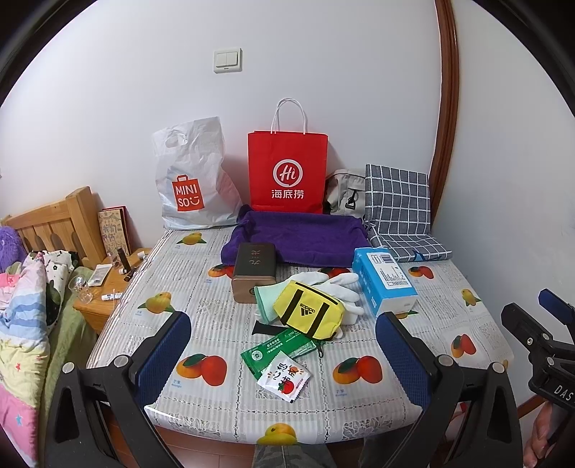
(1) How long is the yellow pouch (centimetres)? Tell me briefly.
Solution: Lengthwise, the yellow pouch comes in at around 10.6 cm.
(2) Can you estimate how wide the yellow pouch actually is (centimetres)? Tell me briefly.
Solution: The yellow pouch is approximately 7.2 cm in width.
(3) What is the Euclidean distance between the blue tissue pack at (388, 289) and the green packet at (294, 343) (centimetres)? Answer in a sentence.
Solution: Measured in 3D, the distance from the blue tissue pack at (388, 289) to the green packet at (294, 343) is 19.7 cm.
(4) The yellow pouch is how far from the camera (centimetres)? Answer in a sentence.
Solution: Relative to the camera, the yellow pouch sits at a depth of 34.0 cm.
